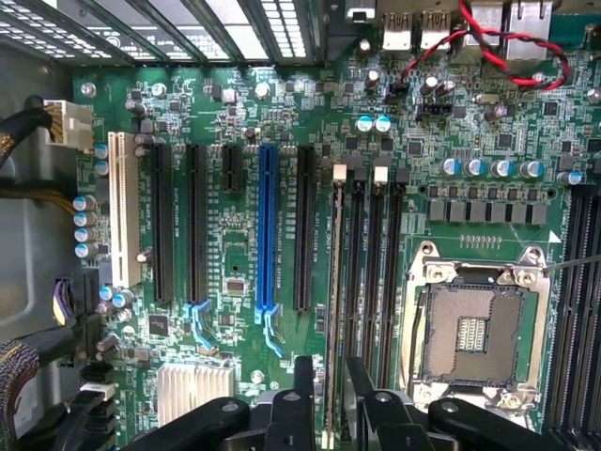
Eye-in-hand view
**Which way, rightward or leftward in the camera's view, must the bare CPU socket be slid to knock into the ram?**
leftward

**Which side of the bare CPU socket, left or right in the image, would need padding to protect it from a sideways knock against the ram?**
left

